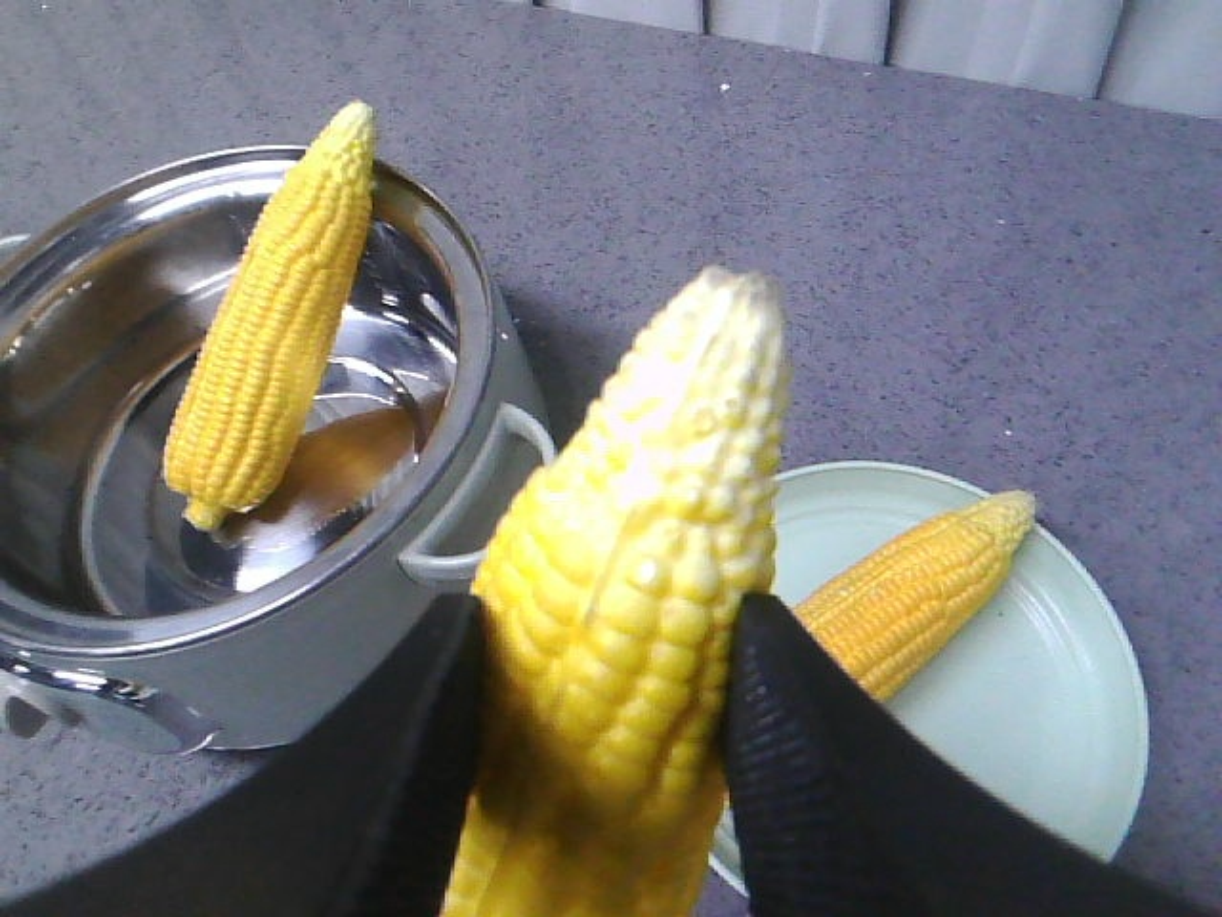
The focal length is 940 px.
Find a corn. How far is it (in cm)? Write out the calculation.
Location: (243, 409)
Opposite edges: (197, 526), (365, 106)
Size in the image = sqrt((365 - 197)**2 + (526 - 106)**2) = 452 px
Physical size ~ 19.8 cm
Distance from the camera = focal length * physical size / size in the image = 940 * 19.8 / 452 = 41.2 cm
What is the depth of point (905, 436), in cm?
47.1
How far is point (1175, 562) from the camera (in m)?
0.423
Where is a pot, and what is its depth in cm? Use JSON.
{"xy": [149, 631], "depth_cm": 31.6}
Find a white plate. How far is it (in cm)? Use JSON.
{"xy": [1033, 698], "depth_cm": 38.9}
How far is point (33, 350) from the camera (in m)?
0.425
